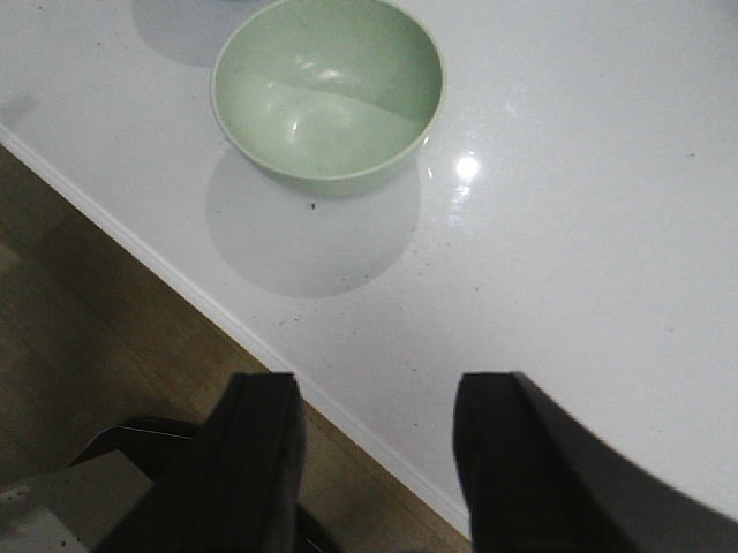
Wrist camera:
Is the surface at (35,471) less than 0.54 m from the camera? No
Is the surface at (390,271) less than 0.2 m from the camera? No
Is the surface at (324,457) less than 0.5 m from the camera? No
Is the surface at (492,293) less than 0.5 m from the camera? Yes
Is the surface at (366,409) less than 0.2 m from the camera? No
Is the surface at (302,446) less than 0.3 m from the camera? Yes
